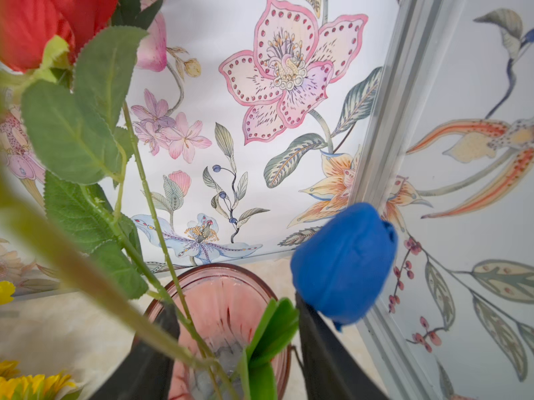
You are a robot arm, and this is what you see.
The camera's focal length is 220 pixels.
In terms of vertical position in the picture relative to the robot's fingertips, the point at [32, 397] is further down.
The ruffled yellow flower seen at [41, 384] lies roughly 337 millimeters from the fingertips.
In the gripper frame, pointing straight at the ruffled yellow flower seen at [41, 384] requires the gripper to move down.
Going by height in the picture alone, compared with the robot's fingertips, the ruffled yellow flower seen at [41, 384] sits lower.
